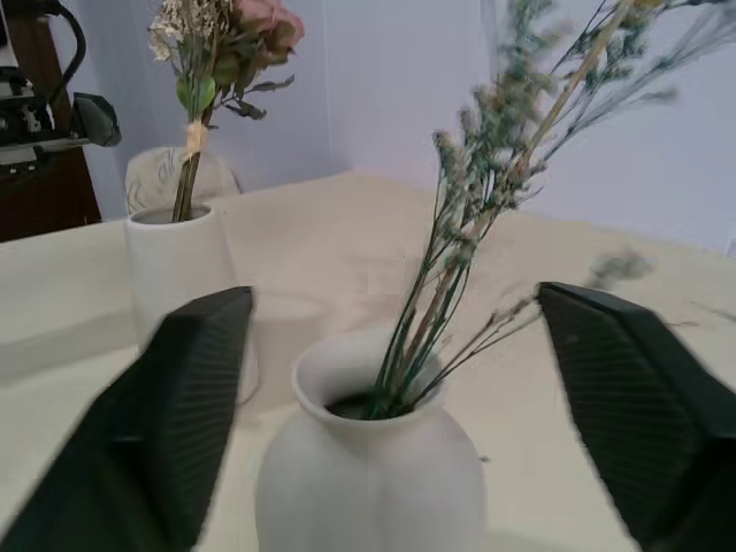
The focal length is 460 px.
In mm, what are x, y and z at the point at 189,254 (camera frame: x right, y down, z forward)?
(-103, -12, 269)

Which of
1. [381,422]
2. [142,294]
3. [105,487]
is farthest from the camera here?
[142,294]

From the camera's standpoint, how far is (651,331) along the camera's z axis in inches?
2.80

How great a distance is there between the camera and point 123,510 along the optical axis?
0.06 metres

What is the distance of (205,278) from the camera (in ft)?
0.91

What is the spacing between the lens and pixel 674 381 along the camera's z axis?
63 mm

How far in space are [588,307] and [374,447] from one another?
0.09 m

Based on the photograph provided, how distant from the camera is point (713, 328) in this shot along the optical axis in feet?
1.34

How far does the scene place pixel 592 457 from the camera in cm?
8.2

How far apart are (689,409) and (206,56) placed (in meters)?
0.32

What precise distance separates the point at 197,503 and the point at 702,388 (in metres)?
0.08

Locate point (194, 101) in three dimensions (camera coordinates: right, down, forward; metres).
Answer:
(-0.109, -0.112, 0.294)

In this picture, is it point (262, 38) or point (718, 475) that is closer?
point (718, 475)

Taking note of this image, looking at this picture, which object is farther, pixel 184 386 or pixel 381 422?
pixel 381 422

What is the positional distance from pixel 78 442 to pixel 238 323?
35 mm

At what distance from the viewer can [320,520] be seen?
0.466 ft

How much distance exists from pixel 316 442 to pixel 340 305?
323 millimetres

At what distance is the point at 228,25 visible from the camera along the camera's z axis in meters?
0.30

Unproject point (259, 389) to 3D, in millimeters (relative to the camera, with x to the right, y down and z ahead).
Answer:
(-78, 88, 344)

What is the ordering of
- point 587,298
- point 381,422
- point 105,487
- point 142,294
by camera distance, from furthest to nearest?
point 142,294, point 381,422, point 587,298, point 105,487

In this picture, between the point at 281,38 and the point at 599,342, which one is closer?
the point at 599,342

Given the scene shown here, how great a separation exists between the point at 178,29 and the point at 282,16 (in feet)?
0.25

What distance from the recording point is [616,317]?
7.4cm
